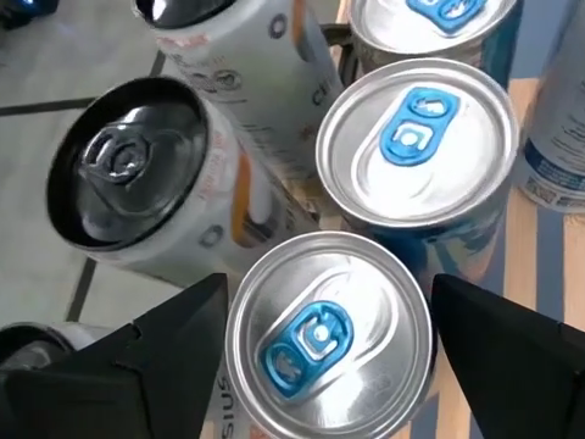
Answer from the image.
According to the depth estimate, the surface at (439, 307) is 10.2 centimeters from the camera.
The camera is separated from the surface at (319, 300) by 9.2 centimeters.
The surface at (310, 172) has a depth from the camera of 19.5 centimeters.
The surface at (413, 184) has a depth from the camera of 9.6 centimeters.
